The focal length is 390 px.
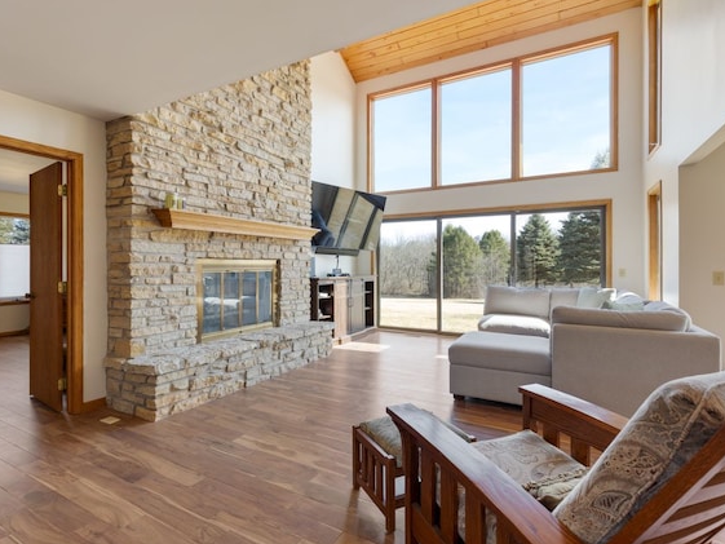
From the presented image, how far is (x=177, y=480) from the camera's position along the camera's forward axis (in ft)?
6.81

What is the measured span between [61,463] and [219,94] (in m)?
3.26

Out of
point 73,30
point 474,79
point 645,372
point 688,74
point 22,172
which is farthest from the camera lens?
point 474,79

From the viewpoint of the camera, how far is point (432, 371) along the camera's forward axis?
4.15 metres

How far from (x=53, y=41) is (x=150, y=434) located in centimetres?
239

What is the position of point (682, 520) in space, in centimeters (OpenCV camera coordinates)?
(65, 50, 79)

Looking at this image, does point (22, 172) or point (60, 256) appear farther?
point (22, 172)

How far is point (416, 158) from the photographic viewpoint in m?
6.75

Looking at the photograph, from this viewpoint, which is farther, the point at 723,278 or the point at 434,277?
the point at 434,277

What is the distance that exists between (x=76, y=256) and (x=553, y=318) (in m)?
3.63

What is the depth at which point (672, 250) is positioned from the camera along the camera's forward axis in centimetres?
382

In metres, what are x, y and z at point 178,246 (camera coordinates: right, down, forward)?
(-1.60, -0.23, 3.40)

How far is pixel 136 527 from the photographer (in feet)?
5.60

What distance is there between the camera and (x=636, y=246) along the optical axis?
525 cm

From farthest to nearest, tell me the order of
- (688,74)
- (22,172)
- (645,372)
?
(22,172)
(688,74)
(645,372)

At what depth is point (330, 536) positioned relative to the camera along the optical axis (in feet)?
5.44

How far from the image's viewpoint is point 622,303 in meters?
3.33

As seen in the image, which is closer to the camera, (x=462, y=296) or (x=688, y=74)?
(x=688, y=74)

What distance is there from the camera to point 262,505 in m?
1.86

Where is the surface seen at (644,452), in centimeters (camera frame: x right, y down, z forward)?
(56, 36, 78)

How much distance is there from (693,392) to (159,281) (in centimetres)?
339

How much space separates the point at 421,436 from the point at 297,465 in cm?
127

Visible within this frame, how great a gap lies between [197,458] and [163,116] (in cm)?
269
